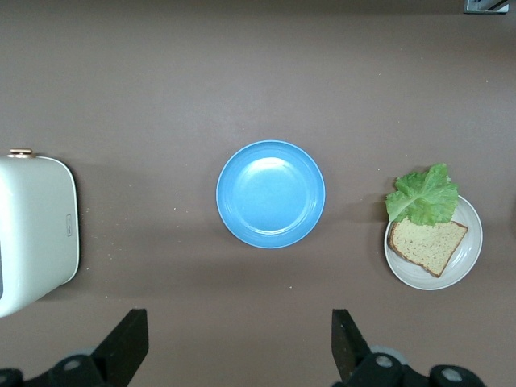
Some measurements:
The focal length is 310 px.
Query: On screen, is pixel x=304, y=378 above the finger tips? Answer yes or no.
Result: no
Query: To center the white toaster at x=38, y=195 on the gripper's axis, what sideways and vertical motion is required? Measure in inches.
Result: left 12.4in, up 1.5in
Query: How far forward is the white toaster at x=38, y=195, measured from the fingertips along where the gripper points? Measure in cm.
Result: 29.3cm
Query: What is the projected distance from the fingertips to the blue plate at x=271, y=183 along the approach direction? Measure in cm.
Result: 42.6cm
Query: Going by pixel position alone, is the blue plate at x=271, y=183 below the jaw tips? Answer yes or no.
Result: no
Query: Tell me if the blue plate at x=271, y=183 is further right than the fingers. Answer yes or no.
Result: yes
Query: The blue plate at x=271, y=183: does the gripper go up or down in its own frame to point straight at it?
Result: up
